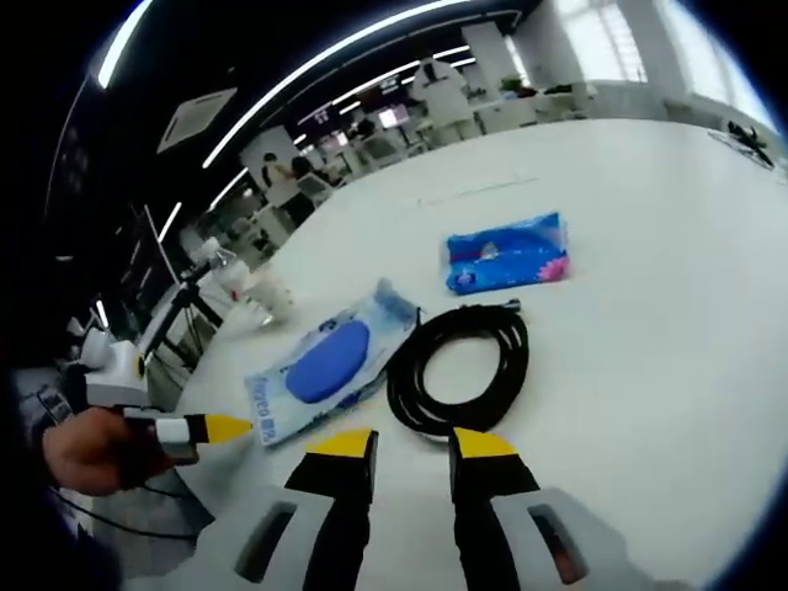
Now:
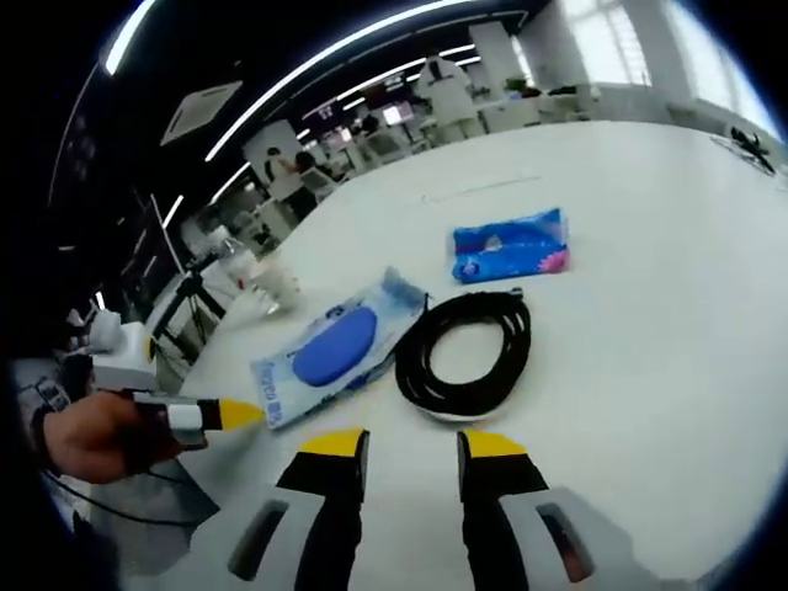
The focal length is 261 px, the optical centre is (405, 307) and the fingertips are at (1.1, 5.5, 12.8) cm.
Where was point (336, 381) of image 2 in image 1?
[329, 399]
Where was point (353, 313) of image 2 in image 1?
[346, 326]
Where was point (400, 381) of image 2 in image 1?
[392, 400]
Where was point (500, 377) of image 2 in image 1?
[496, 396]
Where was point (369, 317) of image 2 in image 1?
[362, 330]
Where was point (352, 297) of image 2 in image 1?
[345, 309]
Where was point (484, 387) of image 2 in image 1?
[479, 407]
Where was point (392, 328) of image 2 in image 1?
[384, 343]
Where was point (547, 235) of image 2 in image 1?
[545, 241]
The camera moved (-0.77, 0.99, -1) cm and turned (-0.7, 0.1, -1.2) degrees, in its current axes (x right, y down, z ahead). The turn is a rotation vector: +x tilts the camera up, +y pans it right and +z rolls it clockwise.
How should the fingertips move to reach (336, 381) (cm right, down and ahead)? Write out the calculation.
Match in image 1: (329, 399)
Lens distortion: too large to triangulate
Estimated depth ≈ 23.5 cm
Right of the camera ≈ -6.5 cm
Down from the camera ≈ 7.1 cm
From the fingertips = (right, down, depth) − fingertips = (-6.5, 7.1, 23.5) − (1.1, 5.5, 12.8) = (-7.6, 1.6, 10.7) cm
Would the fingertips close on that exact spot? no
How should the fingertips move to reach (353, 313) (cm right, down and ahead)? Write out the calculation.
Match in image 1: (346, 326)
Lens distortion: small
Without the rotation = (346, 326) rotated by (0.7, -0.1, 1.2) degrees = (345, 322)
Parallax in y = 322 − 313 = 9 px, too small to triangulate
Estimated depth ≈ 29.1 cm
Right of the camera = (x − centre x) × depth ÷ focal length = (353 − 405) × 29.1 ÷ 261 = -5.8 cm
Down from the camera = (y − centre y) × depth ÷ focal length = (313 − 307) × 29.1 ÷ 261 = 0.7 cm
From the fingertips = (right, down, depth) − fingertips = (-5.8, 0.7, 29.1) − (1.1, 5.5, 12.8) = (-6.9, -4.8, 16.3) cm
Would the fingertips close on that exact spot? no
